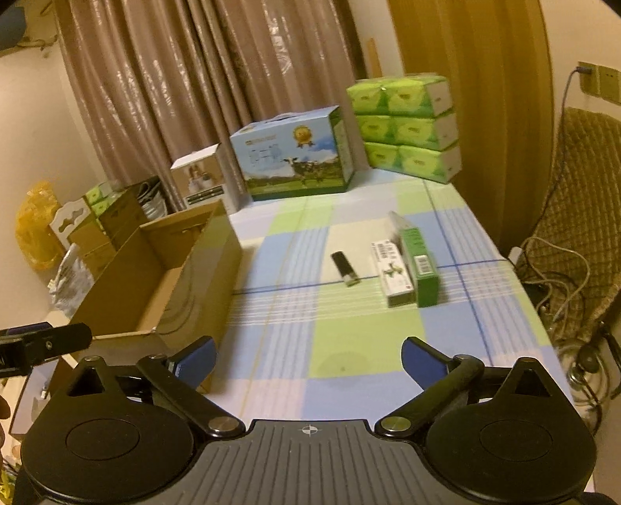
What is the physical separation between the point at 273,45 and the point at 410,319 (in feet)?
4.984

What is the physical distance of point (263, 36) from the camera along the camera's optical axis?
4.078ft

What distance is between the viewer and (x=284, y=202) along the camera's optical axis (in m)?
0.776

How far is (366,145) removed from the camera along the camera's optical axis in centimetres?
78.7

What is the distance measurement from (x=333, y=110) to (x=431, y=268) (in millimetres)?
481

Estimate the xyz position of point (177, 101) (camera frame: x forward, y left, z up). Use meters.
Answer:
(1.459, 0.789, 0.916)

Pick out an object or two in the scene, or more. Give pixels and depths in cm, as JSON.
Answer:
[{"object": "checked tablecloth", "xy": [349, 343], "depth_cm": 37.0}, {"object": "white carton", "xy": [393, 274], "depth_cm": 41.6}, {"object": "green carton", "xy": [421, 268], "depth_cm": 36.9}, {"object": "cow", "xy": [291, 158], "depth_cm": 71.4}, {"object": "box", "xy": [208, 280], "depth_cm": 42.8}, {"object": "small black stick", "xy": [345, 268], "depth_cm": 48.5}]

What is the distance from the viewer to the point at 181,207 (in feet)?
5.879

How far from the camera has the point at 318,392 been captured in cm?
31.8

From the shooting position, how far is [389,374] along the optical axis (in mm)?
315

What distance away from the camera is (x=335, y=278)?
1.584 ft

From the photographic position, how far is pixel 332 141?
25.87 inches

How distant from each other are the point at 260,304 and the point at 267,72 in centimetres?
140.7

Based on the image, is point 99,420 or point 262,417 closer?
point 99,420

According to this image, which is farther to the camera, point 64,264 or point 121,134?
point 121,134

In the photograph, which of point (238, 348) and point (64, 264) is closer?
point (238, 348)

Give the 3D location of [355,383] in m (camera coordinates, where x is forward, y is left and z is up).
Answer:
(0.318, -0.053, -0.152)

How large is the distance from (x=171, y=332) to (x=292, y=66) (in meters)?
1.469
